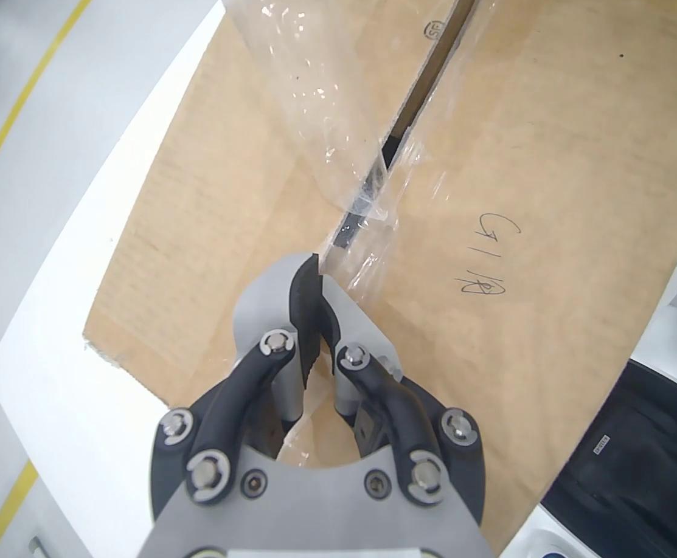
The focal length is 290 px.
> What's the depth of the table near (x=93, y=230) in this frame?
374 mm
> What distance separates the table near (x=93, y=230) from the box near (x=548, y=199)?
500 mm
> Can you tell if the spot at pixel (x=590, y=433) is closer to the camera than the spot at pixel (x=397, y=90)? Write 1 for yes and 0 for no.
0
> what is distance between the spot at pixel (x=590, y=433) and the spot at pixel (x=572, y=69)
710 mm
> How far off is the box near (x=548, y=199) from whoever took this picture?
117 mm
